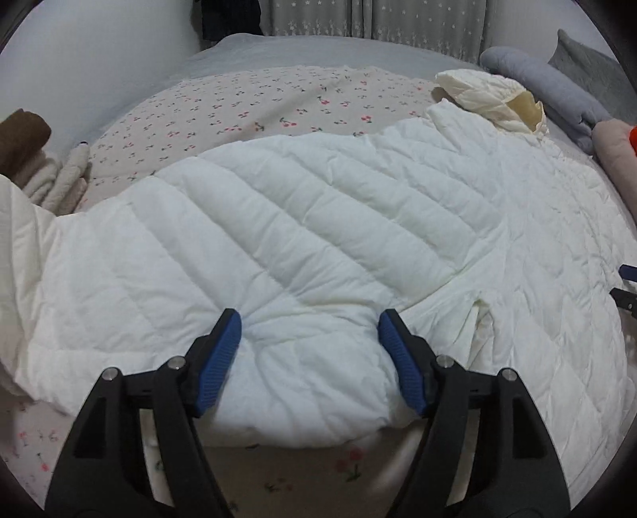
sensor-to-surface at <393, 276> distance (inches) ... 4.4
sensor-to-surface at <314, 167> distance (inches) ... 5.6
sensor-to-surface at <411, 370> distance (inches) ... 2.9
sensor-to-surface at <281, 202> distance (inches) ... 5.1
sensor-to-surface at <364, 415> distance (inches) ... 3.0
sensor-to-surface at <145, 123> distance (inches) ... 10.2
